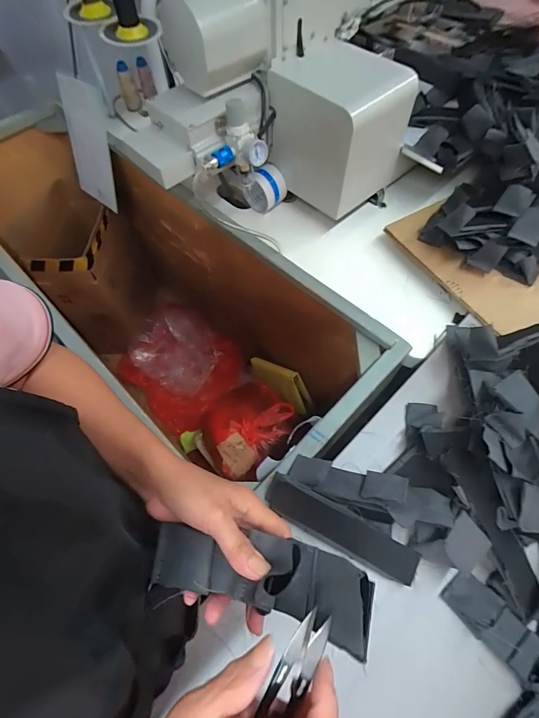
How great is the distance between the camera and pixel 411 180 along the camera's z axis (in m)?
0.86

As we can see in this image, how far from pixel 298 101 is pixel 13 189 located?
1349 millimetres

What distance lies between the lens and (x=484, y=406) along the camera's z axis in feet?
1.56

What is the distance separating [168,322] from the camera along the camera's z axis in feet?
4.91

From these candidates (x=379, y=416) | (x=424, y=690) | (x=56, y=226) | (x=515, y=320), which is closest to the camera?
(x=424, y=690)

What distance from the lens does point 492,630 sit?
41.6cm

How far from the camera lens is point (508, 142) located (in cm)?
63.7

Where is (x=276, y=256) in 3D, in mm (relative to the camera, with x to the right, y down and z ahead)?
(15, -207, 714)

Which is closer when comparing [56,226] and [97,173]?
[97,173]

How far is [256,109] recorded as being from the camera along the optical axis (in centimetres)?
70.4

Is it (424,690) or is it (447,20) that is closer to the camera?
(424,690)

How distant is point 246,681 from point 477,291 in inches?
26.38

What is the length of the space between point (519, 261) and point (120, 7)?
3.368 feet

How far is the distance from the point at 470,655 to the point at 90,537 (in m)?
0.45

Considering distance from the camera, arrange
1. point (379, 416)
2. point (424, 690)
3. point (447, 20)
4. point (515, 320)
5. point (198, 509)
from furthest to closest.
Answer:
1. point (447, 20)
2. point (515, 320)
3. point (379, 416)
4. point (424, 690)
5. point (198, 509)

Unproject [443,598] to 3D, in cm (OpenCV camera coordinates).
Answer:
(20.9, 28.7, 43.8)

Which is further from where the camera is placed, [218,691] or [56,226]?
[56,226]

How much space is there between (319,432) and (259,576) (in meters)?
0.30

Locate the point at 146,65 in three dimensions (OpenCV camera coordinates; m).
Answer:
(-0.387, -0.920, 1.083)

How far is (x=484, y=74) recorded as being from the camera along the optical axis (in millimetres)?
774

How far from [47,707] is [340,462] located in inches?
15.66

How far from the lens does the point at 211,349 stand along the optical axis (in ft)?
4.70

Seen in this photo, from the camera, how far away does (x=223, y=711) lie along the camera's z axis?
0.628 feet
